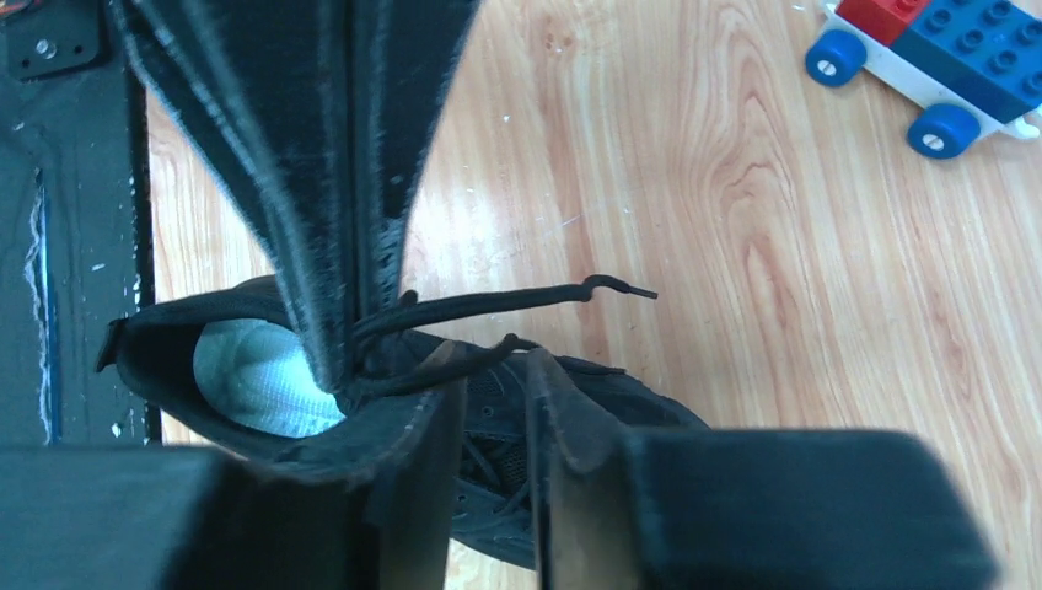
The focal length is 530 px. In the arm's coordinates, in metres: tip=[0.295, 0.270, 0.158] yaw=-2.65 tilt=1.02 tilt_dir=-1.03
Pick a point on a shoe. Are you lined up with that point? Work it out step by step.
Shoe: pixel (204, 353)
Spot straight below the gripper: (532, 362)
Gap right in the image ≈ -0.157 m
Gap up in the image ≈ 0.005 m
Image right, in the arm's axes = (cos(yaw), sin(yaw)) = (cos(-2.65), sin(-2.65)) = (-0.882, -0.472)
Image up, in the arm's axes = (-sin(yaw), cos(yaw)) = (0.472, -0.882)
Move = gap right × image right + gap up × image up = -0.157 × (-0.882, -0.472) + 0.005 × (0.472, -0.882) = (0.141, 0.070) m
Goal = tip + move = (0.295, 0.270) + (0.141, 0.070) = (0.436, 0.340) m
Length of the move = √(0.141² + 0.070²) = 0.157 m
Lined up (within 0.02 m)? 0.157 ≥ 0.02, so no
